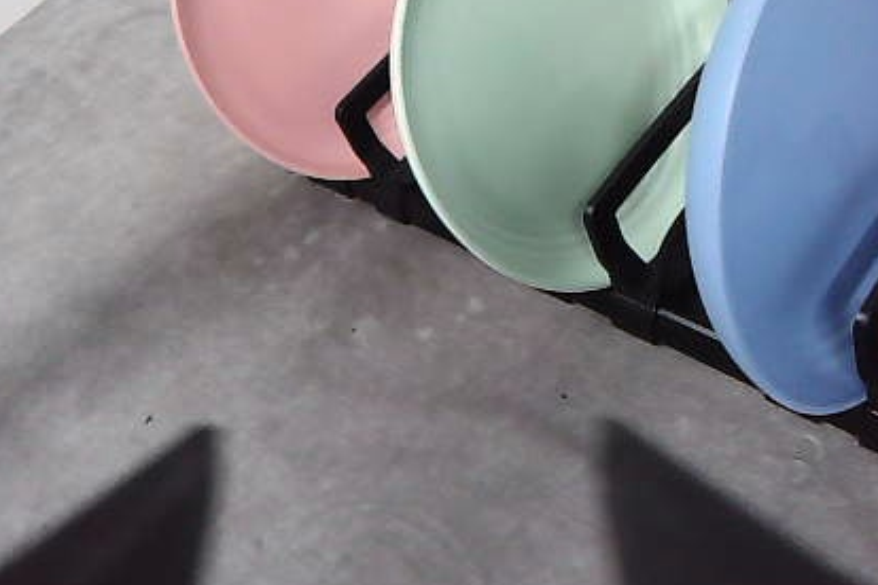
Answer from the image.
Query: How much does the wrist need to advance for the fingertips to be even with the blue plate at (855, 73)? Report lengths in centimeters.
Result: About 26.2 cm, forward only.
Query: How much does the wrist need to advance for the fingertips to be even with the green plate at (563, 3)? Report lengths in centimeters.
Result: About 34.9 cm, forward only.
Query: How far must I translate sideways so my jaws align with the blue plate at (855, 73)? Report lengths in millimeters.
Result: I'd say 174 mm to the right.
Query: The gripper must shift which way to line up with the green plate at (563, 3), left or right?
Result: Right.
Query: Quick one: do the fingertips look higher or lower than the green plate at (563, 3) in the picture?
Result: The fingertips are lower in the picture.
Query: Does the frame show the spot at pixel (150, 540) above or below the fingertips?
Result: In the frame, the spot at pixel (150, 540) is below the fingertips.
